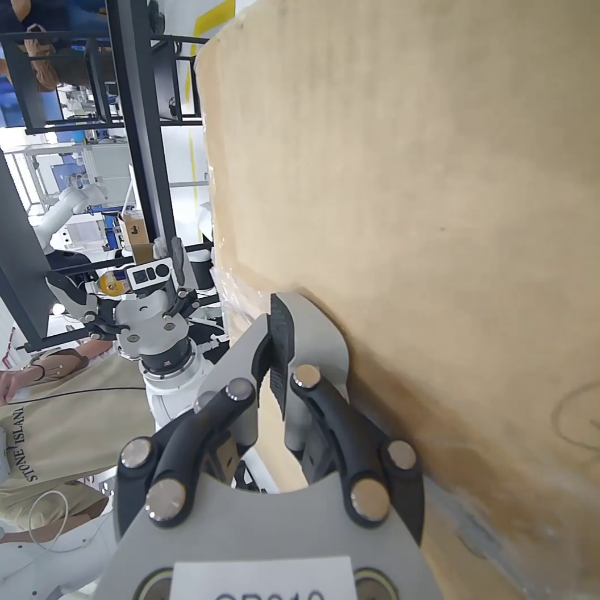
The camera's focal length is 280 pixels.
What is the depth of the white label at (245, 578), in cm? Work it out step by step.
Actual size ~ 3.1 cm
Edges: (173, 578), (353, 578)
Size in the image = 353 - 173 = 180 px
Distance = focal length * actual size / size in the image = 280 * 3.1 / 180 = 4.8 cm
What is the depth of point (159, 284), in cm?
35.9
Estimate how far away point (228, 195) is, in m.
0.135
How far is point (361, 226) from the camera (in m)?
0.077
